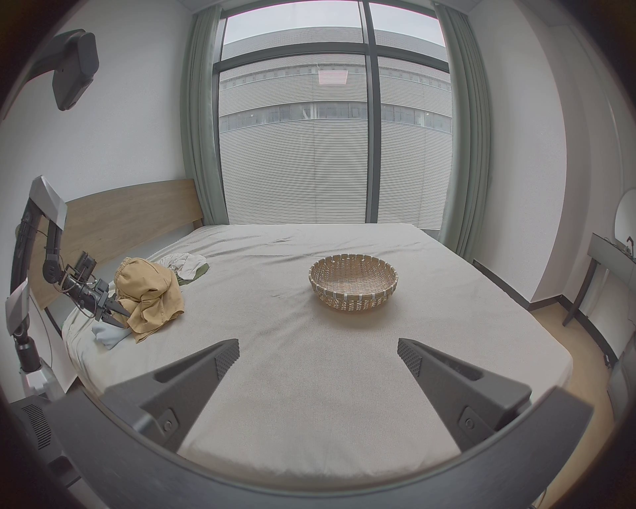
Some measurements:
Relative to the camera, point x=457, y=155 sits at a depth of 103.8 centimetres.
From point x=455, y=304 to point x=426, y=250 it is 48.3 centimetres.
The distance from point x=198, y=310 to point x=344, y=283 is 50.6 centimetres.
